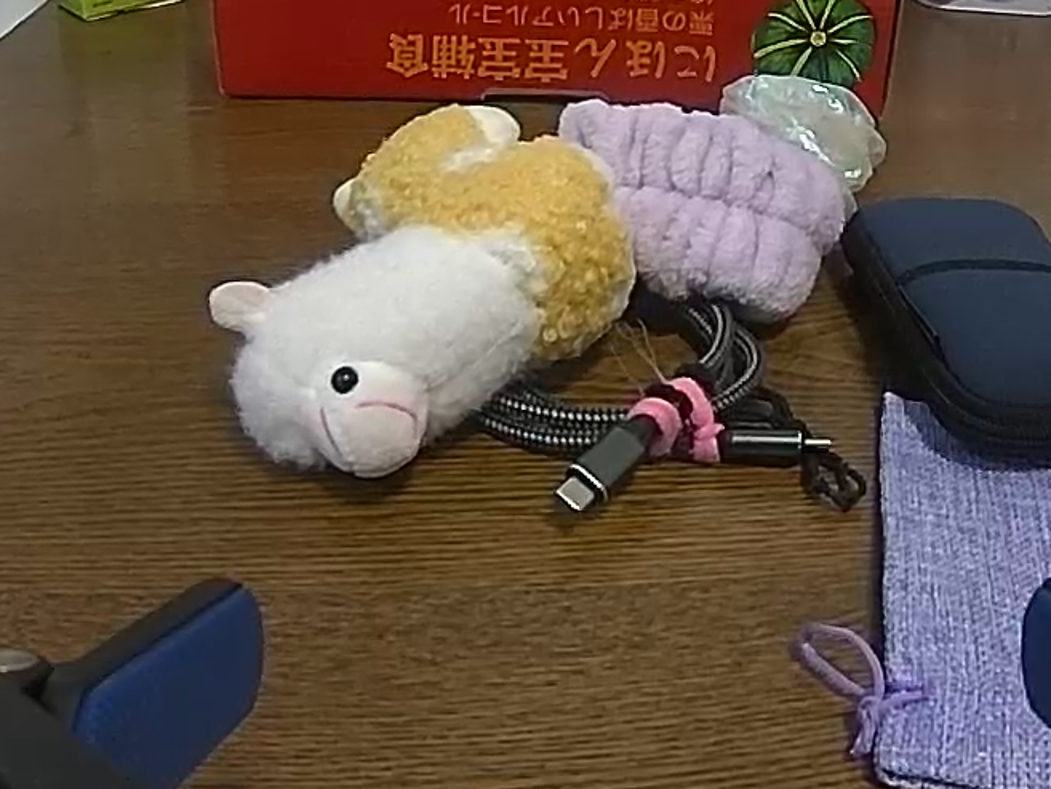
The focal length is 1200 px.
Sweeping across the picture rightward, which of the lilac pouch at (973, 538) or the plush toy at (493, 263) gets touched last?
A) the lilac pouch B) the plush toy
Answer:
A) the lilac pouch
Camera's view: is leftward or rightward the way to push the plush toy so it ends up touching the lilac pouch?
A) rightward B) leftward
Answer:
A) rightward
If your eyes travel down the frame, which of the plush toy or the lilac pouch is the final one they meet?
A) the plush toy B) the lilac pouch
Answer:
B) the lilac pouch
